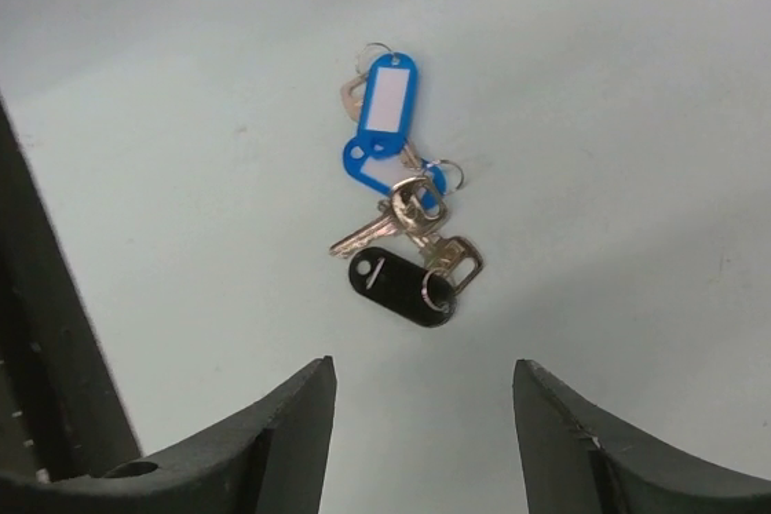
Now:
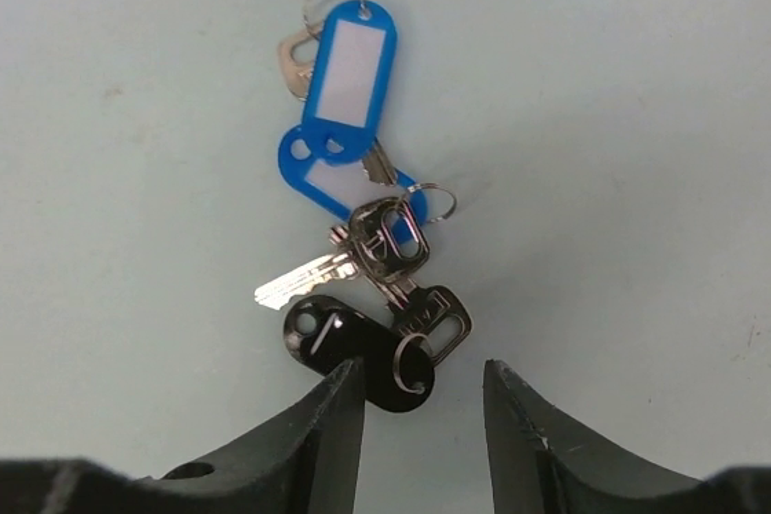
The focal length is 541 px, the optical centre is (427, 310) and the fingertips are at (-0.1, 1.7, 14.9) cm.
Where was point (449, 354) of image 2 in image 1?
[467, 285]
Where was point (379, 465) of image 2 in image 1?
[418, 367]
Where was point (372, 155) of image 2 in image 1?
[404, 150]
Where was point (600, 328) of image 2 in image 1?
[588, 262]
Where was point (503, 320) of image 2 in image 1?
[508, 258]
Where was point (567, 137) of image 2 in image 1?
[548, 125]
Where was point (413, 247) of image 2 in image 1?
[436, 210]
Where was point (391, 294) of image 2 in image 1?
[422, 243]
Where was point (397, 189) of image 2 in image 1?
[423, 172]
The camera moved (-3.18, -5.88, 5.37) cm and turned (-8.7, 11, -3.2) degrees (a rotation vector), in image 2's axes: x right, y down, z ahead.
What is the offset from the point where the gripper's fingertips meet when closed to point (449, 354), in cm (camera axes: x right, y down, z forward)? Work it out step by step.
In image 1: (467, 285)
Lens distortion: small
With the camera's turn undone = (467, 285) rotated by (8.7, -11, 3.2) degrees = (366, 200)
Parallax in y = 200 - 354 = -154 px
Pixels from centre = 200 - 310 = -110 px
Depth = (focal length * move down - pixels from centre * move ahead) / parallax = (541 * (-5.88) - (-110) * 5.37) / (-154) = (-3181.08 - (-590.7)) / (-154) = -2590.38 / (-154) = 16.8 cm
Right of the camera = (x - centre x) * depth / focal length = (449 - 427) * 16.8 / 541 = 0.7 cm
Down from the camera = (y - centre y) * depth / focal length = (354 - 310) * 16.8 / 541 = 1.4 cm
Offset = (right, down, depth) - fingertips = (0.7, 1.4, 16.8) - (-0.1, 1.7, 14.9) = (0.8, -0.3, 1.9) cm
Would the fingertips close on that exact spot? maybe
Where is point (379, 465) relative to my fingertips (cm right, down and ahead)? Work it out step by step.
In image 1: (418, 367)
Lens distortion: small
With the camera's turn undone = (418, 367) rotated by (8.7, -11, 3.2) degrees = (312, 281)
Parallax in y = 281 - 465 = -184 px
Pixels from centre = 281 - 310 = -29 px
Depth = (focal length * move down - pixels from centre * move ahead) / parallax = (541 * (-5.88) - (-29) * 5.37) / (-184) = (-3181.08 - (-155.73)) / (-184) = -3025.35 / (-184) = 16.4 cm
Right of the camera = (x - centre x) * depth / focal length = (379 - 427) * 16.4 / 541 = -1.5 cm
Down from the camera = (y - centre y) * depth / focal length = (465 - 310) * 16.4 / 541 = 4.7 cm
Offset = (right, down, depth) - fingertips = (-1.5, 4.7, 16.4) - (-0.1, 1.7, 14.9) = (-1.4, 3.0, 1.5) cm
Would the fingertips close on that exact spot? no
